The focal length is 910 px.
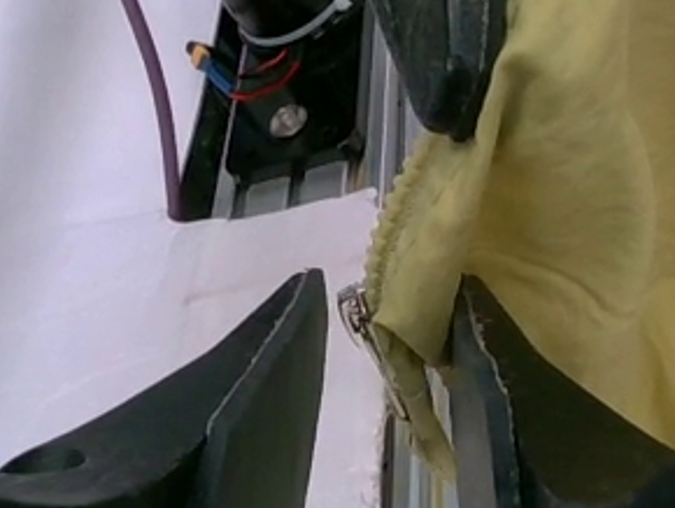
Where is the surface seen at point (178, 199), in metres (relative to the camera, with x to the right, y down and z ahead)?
(-0.077, -0.027, 0.455)

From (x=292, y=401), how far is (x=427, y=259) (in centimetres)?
2.9

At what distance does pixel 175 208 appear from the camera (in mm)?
452

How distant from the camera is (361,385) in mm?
345

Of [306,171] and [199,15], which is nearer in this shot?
[306,171]

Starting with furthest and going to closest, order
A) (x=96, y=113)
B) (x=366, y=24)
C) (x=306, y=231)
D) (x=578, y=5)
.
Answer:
(x=96, y=113)
(x=366, y=24)
(x=306, y=231)
(x=578, y=5)

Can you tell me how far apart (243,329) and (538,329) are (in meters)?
0.048

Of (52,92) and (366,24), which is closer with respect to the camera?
(366,24)

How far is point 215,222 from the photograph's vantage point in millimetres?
434

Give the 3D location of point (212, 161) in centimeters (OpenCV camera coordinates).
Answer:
(-6.1, -4.6, 46.0)

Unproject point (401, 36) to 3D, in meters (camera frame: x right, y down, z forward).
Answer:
(0.009, -0.029, 0.120)

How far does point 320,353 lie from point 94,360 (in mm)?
301

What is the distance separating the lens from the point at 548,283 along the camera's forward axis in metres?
0.138

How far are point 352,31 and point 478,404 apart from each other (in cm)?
37.3

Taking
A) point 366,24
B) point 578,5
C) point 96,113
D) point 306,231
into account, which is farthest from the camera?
point 96,113

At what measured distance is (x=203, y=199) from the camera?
0.449 meters

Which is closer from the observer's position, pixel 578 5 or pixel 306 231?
pixel 578 5

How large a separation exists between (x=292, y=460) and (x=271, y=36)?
363mm

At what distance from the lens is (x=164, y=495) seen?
65 millimetres

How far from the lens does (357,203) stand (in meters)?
0.397

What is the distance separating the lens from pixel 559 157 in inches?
4.67

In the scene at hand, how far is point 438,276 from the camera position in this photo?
12.9 cm

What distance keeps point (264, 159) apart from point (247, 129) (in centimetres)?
2.4
